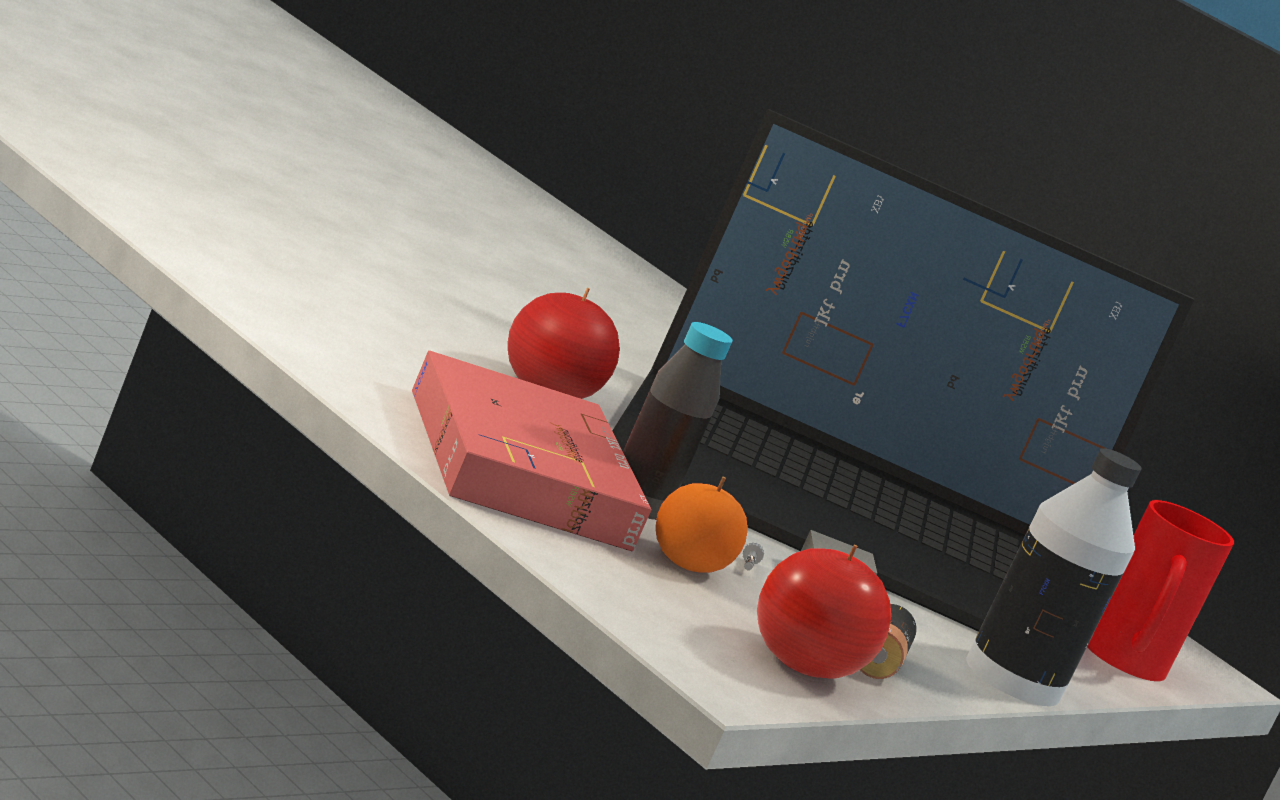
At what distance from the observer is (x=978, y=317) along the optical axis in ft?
7.732

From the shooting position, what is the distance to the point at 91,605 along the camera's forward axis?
3.179m

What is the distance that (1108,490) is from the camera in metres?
2.026

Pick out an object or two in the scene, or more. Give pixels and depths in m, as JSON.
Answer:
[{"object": "laptop", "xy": [907, 364], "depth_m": 2.363}, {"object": "bottle", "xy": [1059, 585], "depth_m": 2.025}]

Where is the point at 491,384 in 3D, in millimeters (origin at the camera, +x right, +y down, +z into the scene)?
(-102, -11, 2106)

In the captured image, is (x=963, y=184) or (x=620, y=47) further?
(x=620, y=47)

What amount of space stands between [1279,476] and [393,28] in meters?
1.150

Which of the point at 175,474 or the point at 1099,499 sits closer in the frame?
the point at 1099,499

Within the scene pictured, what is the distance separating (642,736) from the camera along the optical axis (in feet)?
9.624

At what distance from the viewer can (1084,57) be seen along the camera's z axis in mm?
2638

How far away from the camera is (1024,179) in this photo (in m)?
2.673

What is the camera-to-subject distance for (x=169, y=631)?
3.197m

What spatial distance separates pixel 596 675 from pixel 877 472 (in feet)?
1.795

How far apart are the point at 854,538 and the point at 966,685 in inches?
7.42

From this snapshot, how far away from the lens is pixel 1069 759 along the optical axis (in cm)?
261.3

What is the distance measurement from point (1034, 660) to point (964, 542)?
0.249m

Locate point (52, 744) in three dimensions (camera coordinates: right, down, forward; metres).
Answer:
(-0.548, 0.321, 2.866)

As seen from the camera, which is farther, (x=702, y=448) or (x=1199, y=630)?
(x=1199, y=630)
